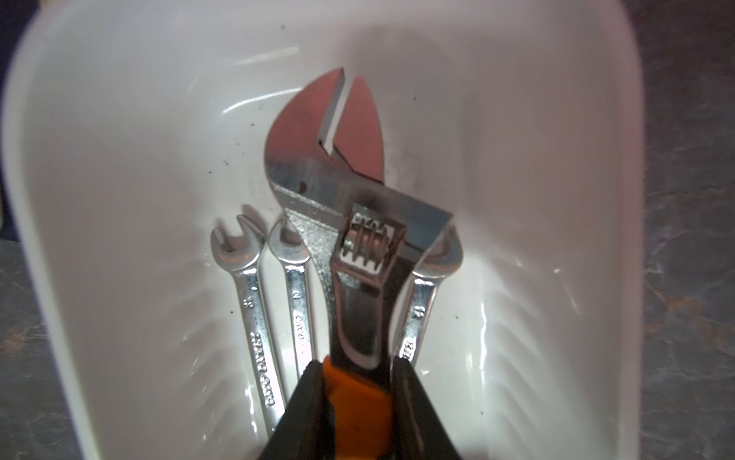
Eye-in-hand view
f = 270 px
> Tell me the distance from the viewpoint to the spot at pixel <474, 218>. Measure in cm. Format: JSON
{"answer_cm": 13.6}
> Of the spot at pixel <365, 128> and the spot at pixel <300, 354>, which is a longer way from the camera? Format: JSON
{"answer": "spot at pixel <300, 354>"}
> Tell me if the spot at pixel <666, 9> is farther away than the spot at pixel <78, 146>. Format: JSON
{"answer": true}
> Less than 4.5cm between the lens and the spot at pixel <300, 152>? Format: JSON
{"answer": false}
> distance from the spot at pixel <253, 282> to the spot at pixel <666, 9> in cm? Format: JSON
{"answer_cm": 22.5}
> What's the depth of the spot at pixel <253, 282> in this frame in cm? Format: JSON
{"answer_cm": 14.2}
